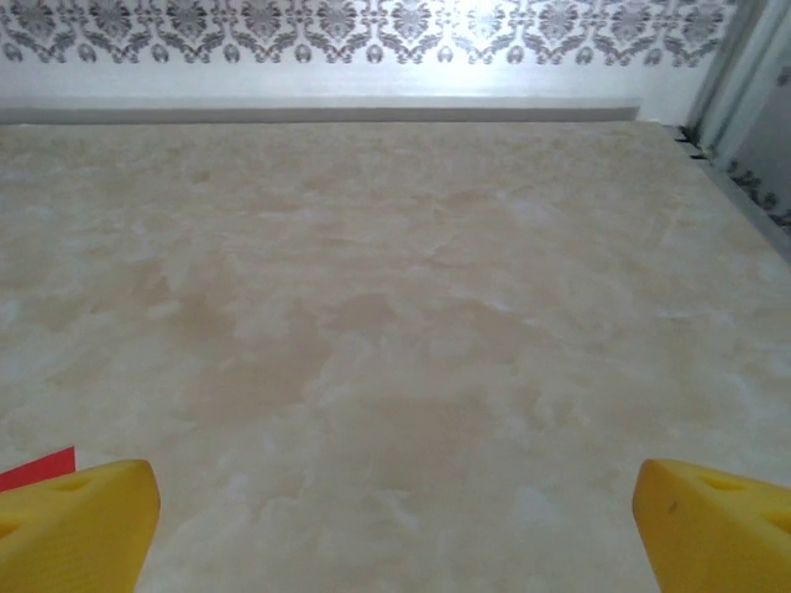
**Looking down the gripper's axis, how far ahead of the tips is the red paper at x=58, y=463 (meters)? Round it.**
Around 0.08 meters to go.

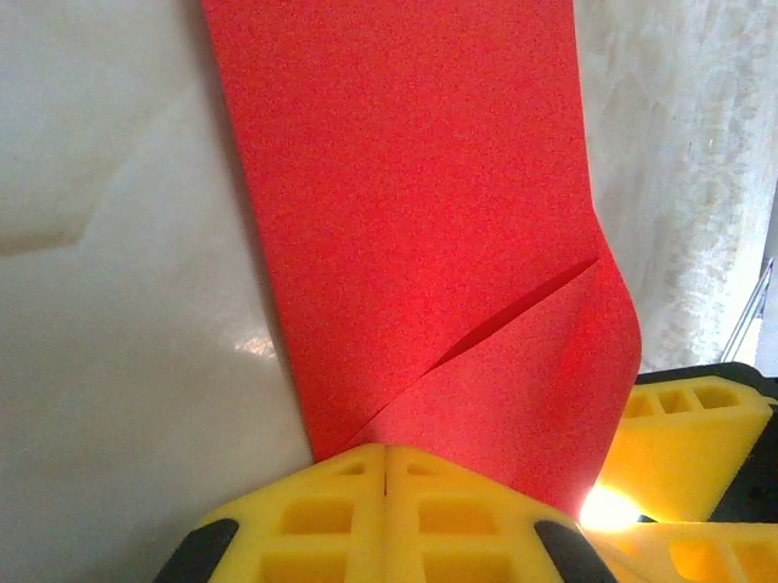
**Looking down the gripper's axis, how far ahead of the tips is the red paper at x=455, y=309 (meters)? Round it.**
Around 0.02 meters to go.

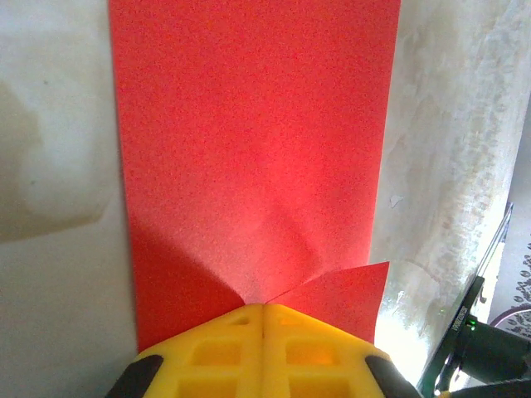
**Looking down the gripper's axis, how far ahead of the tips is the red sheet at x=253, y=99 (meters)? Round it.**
Around 0.01 meters to go.

